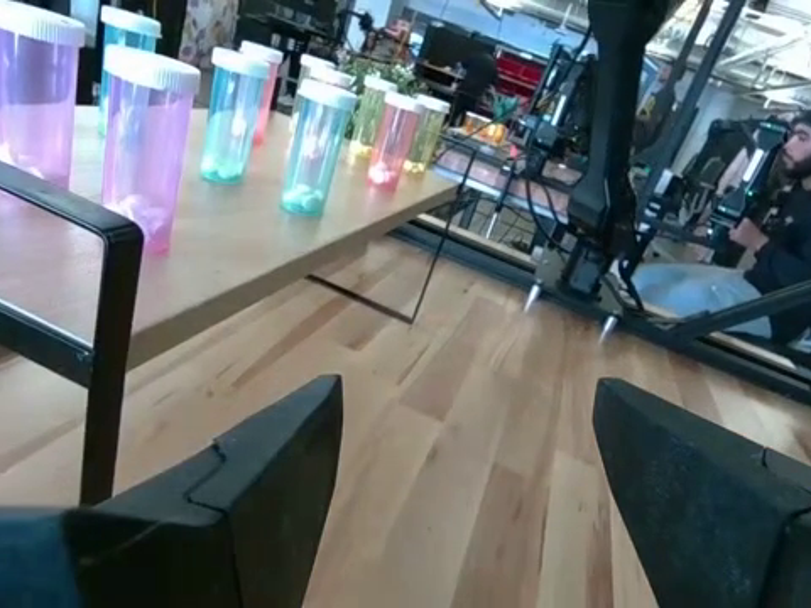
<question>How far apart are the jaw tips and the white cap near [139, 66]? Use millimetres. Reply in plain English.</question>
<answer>I'd put it at 139 millimetres.</answer>
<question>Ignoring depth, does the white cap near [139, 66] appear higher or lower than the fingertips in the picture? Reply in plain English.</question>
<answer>The white cap near [139, 66] is higher in the picture.</answer>
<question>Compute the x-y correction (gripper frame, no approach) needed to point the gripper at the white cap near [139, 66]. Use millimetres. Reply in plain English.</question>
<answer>You'd move 95 millimetres left and 68 millimetres up.</answer>
